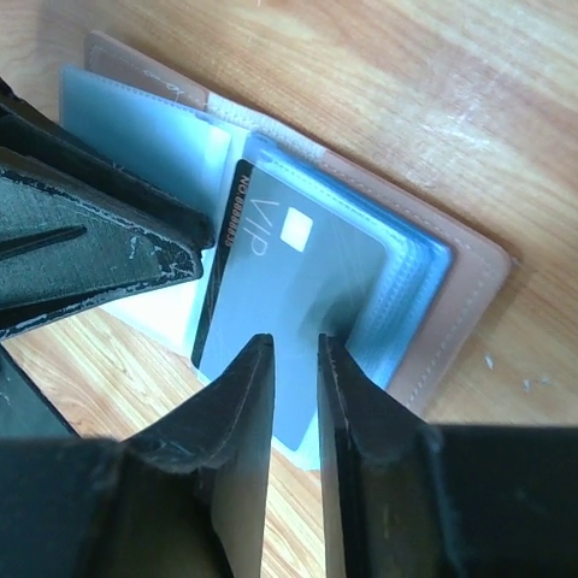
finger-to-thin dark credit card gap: 2.5 cm
